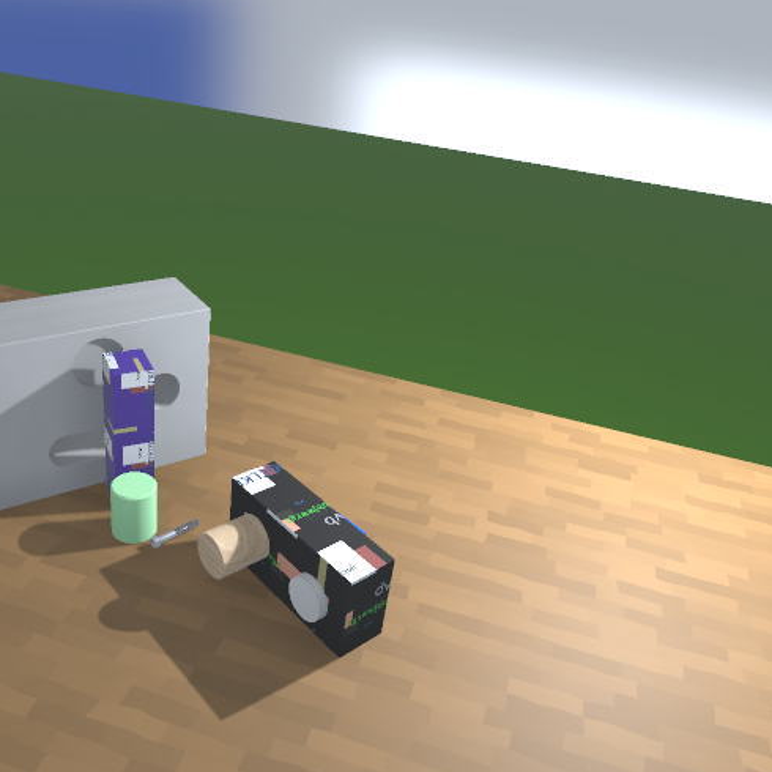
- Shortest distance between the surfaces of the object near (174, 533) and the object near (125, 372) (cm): 4.1cm
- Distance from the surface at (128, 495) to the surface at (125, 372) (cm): 9.2cm
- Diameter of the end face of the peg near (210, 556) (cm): 3.4cm
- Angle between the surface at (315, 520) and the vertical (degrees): 90 degrees
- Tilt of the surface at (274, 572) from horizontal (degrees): 90 degrees
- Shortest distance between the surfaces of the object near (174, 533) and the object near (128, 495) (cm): 0.4cm
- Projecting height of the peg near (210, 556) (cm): 3.9cm
